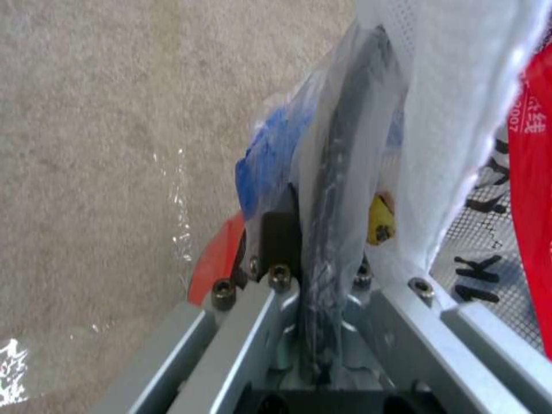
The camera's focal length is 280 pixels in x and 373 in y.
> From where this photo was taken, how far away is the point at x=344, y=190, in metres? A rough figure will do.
0.09 m.
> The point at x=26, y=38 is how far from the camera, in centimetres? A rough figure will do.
34 cm.
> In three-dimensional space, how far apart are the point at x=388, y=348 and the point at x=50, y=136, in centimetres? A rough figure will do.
39 cm.
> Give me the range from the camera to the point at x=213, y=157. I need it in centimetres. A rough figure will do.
42 cm.
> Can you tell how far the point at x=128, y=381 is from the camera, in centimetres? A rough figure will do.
6 cm.
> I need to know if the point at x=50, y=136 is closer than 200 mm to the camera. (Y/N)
N.
